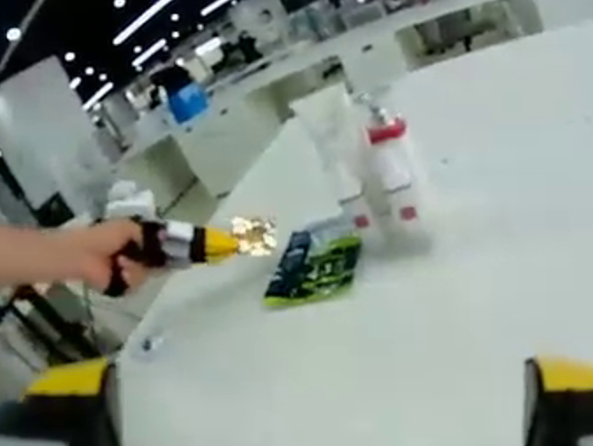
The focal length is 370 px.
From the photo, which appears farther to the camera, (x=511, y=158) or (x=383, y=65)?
(x=383, y=65)

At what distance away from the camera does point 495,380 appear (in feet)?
0.704

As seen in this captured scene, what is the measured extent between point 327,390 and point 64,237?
0.317 m

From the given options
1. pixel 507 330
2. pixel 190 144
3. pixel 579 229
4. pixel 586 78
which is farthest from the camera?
pixel 190 144

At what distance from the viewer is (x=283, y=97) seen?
3.098 meters

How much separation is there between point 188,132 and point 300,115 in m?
2.724

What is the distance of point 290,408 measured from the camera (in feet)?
0.946

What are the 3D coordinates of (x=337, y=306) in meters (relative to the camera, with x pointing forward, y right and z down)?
(0.366, 0.041, 0.085)

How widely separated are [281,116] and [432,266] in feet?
9.348

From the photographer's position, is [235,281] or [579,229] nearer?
[579,229]

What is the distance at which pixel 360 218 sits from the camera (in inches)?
14.86

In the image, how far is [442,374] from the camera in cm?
24.3

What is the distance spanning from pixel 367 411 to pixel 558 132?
0.419m

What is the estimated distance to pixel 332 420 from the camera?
259mm

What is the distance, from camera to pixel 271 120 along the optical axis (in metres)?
2.842

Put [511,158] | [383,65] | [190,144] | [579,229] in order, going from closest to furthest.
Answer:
1. [579,229]
2. [511,158]
3. [383,65]
4. [190,144]

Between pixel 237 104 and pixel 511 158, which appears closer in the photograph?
pixel 511 158

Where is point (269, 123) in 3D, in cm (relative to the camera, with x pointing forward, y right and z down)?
(280.6, -21.8, -77.5)

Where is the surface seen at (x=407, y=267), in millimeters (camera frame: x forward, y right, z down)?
(357, 112, 46)

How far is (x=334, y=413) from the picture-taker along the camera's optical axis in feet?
0.866

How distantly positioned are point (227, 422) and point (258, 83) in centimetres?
279.9

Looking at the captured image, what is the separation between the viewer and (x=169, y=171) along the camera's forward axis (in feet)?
12.318

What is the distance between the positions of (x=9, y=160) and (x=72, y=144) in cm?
96.7
